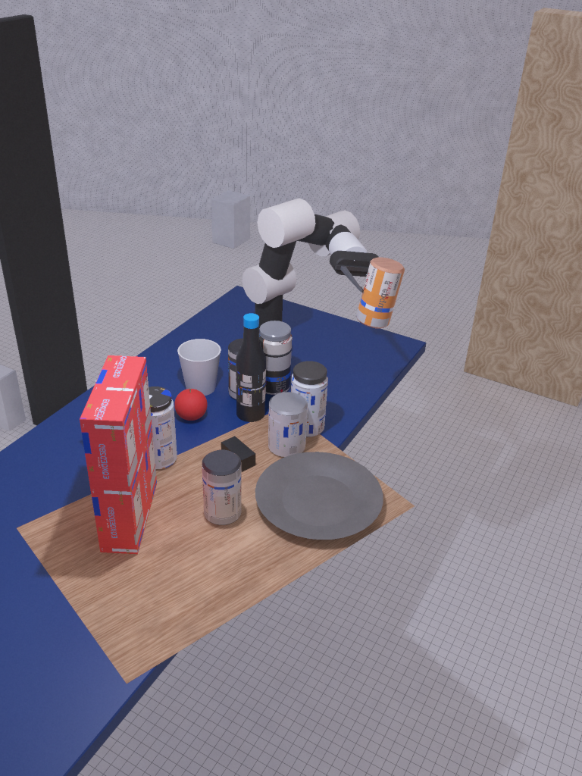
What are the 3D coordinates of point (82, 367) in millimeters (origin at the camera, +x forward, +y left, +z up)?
(2966, 819, 79)

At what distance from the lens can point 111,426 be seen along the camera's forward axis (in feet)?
3.617

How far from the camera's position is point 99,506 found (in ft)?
3.922

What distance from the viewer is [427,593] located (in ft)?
7.446

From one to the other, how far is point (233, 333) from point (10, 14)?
10.410ft

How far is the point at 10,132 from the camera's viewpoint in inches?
91.39

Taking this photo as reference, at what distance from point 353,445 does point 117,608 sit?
5.748 ft

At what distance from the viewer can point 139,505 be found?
4.084 feet

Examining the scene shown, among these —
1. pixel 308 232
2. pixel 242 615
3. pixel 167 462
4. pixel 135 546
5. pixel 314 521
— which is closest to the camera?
pixel 135 546

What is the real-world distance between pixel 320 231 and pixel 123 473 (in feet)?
2.359

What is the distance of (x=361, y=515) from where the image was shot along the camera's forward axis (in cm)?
133.2

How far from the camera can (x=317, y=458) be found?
144.7 centimetres

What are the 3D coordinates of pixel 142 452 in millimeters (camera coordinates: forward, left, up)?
(1248, 246, -106)

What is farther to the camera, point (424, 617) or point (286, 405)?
point (424, 617)

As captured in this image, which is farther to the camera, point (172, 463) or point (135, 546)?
point (172, 463)

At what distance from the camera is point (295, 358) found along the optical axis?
1772 millimetres

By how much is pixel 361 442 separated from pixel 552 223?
3.520 ft
